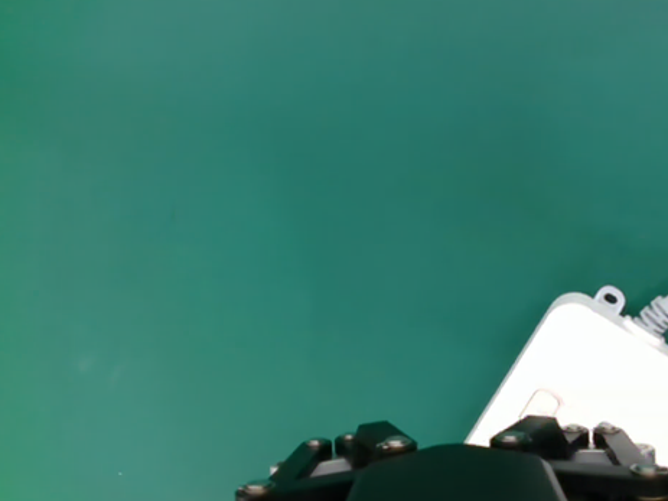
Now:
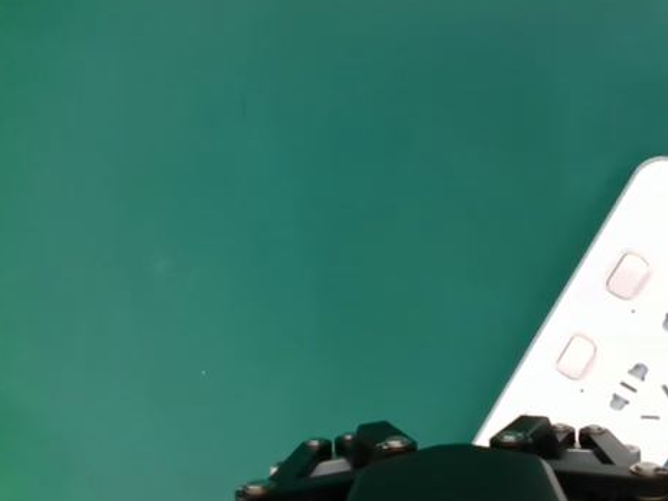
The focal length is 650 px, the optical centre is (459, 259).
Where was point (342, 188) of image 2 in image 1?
[271, 299]
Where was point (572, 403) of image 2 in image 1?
out of view
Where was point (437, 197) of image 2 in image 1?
[364, 314]
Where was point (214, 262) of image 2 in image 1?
[139, 363]
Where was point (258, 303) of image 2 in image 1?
[181, 407]
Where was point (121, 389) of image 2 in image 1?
[40, 483]
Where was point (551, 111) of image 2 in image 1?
[475, 241]
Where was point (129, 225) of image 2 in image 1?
[56, 321]
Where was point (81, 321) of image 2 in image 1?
[3, 412]
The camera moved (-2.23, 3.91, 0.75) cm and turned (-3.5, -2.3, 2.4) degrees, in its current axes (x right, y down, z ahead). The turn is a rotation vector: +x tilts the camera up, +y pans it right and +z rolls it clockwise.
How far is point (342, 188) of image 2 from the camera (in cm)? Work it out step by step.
In image 1: (271, 299)
Lens distortion: small
With the camera's turn undone = (271, 299) rotated by (3.5, 2.3, -2.4) degrees = (300, 266)
Parallax in y = 266 − 188 = 78 px
Pixels from centre = 266 − 259 = 7 px
Depth = (focal length × move down − pixels from centre × move ahead) / parallax = (650 × 3.91 − 7 × 0.75) / 78 = (2541.5 − 5.25) / 78 = 2536.25 / 78 = 32.5 cm
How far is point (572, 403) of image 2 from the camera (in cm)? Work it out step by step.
In image 1: out of view, so can't triangulate
Depth ≈ 28.6 cm
